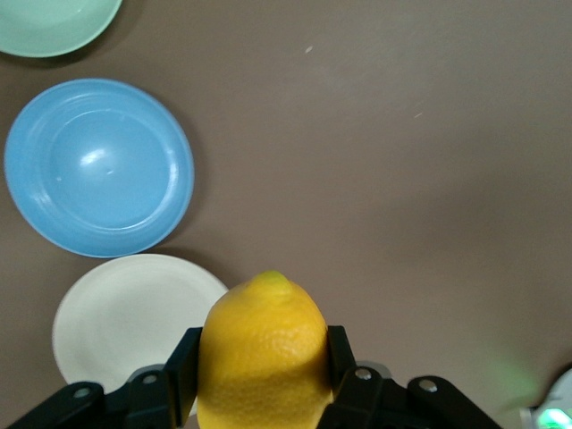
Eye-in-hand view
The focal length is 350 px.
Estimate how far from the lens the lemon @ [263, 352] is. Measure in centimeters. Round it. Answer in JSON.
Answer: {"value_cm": 13}
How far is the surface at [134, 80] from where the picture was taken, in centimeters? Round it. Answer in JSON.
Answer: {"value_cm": 39}
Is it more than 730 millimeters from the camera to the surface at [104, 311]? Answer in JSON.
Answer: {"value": false}
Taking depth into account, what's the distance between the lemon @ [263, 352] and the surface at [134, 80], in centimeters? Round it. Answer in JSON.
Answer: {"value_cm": 37}
